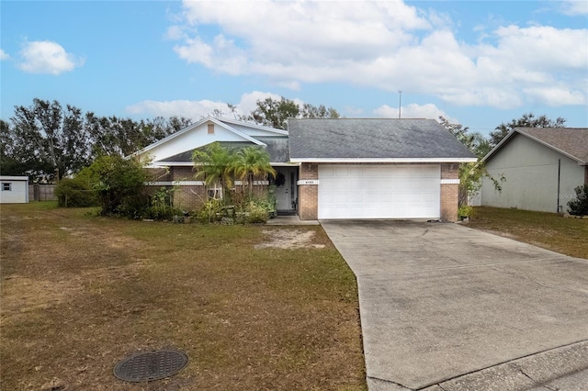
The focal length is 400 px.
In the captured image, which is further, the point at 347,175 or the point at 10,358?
the point at 347,175

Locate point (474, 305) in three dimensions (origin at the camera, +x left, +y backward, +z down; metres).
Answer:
(-2.45, -5.42, 1.49)

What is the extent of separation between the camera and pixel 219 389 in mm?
3266

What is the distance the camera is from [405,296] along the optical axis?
5.81m

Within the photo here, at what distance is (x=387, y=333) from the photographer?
14.6 ft

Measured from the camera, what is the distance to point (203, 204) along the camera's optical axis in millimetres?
16406

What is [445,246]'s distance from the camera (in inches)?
397

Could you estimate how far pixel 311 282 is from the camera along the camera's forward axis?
6.54 meters

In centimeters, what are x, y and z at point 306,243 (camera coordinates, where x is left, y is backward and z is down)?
(-33, -1046, 127)

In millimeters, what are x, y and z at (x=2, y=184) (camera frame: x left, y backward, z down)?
(24560, -33562, -967)

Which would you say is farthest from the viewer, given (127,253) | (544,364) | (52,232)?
(52,232)

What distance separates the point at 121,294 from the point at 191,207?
11.9 metres

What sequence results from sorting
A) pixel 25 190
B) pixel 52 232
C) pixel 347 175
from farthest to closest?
pixel 25 190 → pixel 347 175 → pixel 52 232

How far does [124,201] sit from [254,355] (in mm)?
15240

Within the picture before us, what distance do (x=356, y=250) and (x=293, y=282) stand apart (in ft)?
10.9

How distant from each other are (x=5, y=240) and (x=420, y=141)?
14.9m

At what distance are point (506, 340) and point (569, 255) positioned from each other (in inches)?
237

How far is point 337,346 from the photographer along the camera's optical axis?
4117 mm

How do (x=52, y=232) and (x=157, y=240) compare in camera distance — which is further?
(x=52, y=232)

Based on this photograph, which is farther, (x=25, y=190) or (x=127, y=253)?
(x=25, y=190)

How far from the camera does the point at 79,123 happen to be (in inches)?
2036

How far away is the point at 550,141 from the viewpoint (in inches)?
829

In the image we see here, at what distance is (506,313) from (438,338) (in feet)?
4.52
